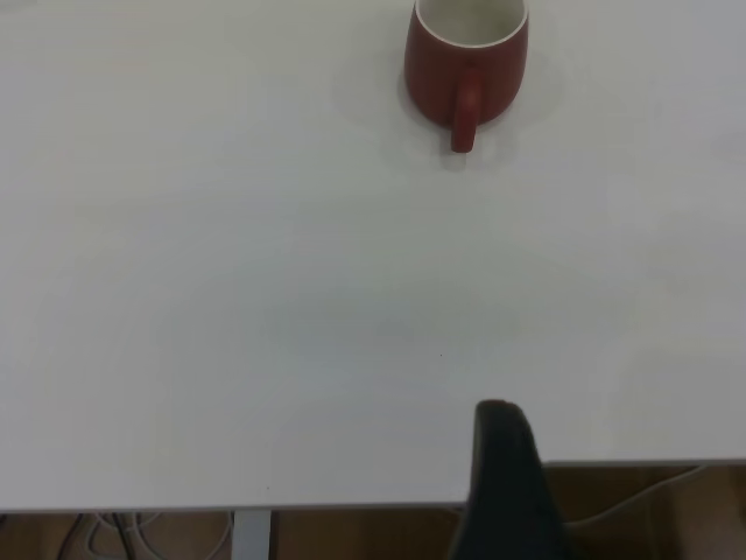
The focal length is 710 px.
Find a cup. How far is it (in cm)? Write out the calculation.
Position in the image: (457, 84)
Opposite edges: (405, 76), (522, 76)
Size in pixels = 522 - 405 = 117 px
Real size ≈ 8.9 cm
Distance from the camera = focal length * real size / size in pixels = 710 * 8.9 / 117 = 54.0 cm
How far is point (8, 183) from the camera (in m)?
0.557
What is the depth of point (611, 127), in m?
0.568
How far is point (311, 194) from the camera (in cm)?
54.8
